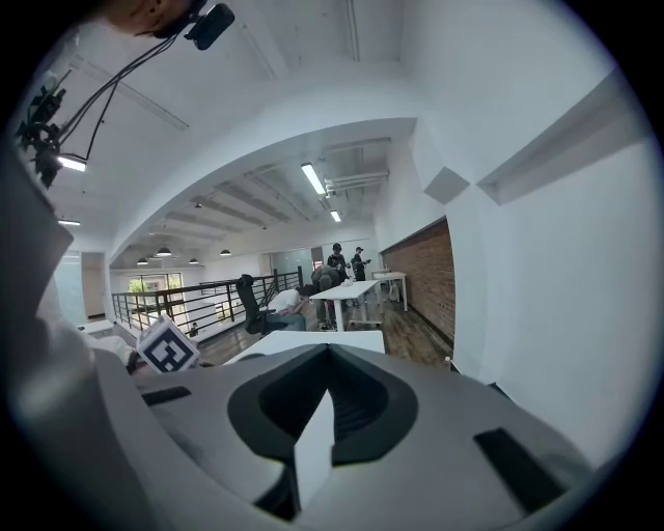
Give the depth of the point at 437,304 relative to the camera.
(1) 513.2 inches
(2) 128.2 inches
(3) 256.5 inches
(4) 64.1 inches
4
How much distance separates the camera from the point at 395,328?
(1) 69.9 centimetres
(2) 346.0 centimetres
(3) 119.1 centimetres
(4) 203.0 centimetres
4
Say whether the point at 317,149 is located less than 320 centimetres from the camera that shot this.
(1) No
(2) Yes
2
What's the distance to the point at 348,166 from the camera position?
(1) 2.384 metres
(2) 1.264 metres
1
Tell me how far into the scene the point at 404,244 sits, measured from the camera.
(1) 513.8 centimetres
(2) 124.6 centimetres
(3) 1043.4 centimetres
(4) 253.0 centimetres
4
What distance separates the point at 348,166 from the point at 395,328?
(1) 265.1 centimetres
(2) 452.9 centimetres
1
